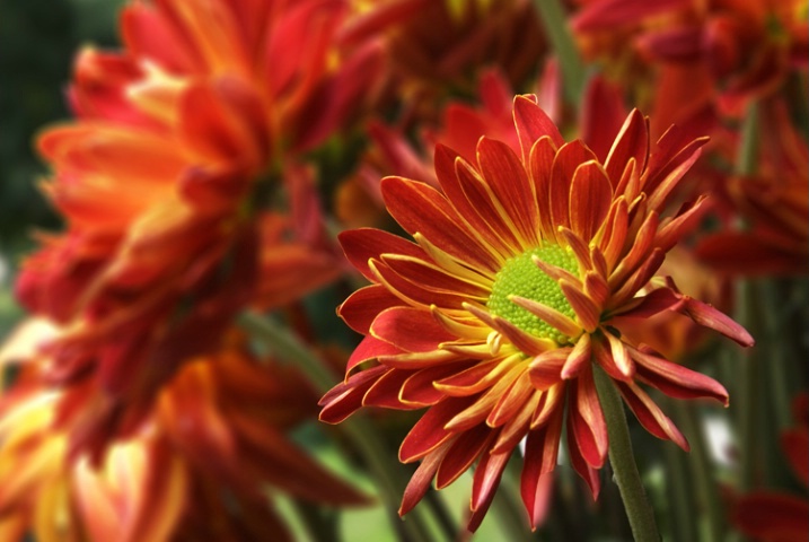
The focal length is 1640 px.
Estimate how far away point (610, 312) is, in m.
0.217
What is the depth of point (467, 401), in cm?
22.2
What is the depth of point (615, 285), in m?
0.213
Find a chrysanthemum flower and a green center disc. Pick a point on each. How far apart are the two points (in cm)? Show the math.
Chrysanthemum flower: pixel (520, 303), depth ~ 21.3 cm
Green center disc: pixel (531, 289), depth ~ 22.5 cm
Offset in the image plane ~ 0.3 cm
Depth offset = 22.5 - 21.3 = 1.2 cm
Total distance = sqrt(offset in the image plane**2 + depth offset**2) = sqrt(0.3**2 + 1.2**2) = 1.2 cm
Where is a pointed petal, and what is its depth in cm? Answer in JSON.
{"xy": [433, 220], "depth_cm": 22.7}
